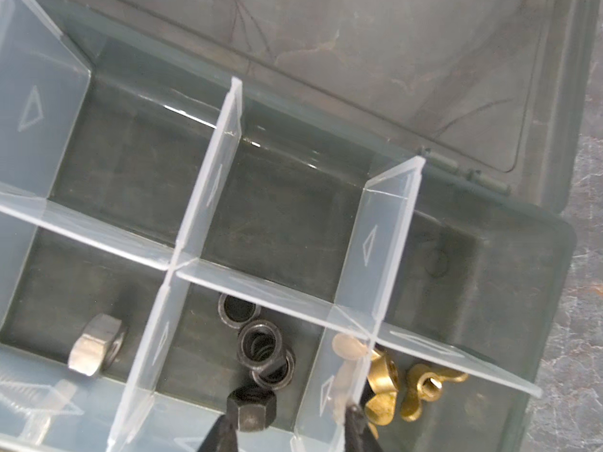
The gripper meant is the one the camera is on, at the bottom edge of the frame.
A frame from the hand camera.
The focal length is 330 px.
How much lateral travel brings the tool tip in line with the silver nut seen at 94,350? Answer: Left by 8.1 cm
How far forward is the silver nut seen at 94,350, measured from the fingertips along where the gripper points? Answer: 3.9 cm
